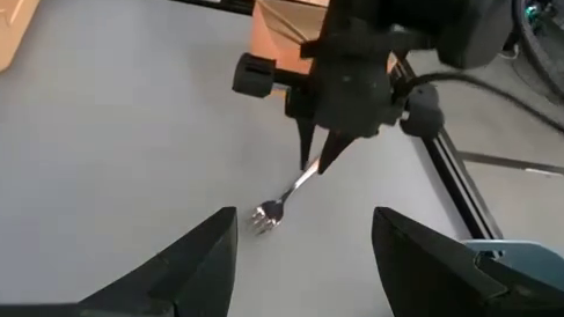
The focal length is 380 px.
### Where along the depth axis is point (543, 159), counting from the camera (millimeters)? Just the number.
2207

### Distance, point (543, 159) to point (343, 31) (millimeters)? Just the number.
2435

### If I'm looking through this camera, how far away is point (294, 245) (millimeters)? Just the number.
355

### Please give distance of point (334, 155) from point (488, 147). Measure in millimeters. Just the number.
2073

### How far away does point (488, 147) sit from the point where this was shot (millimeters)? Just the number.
2115

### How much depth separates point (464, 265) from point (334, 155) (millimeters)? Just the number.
292

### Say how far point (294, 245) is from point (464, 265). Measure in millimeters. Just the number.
291

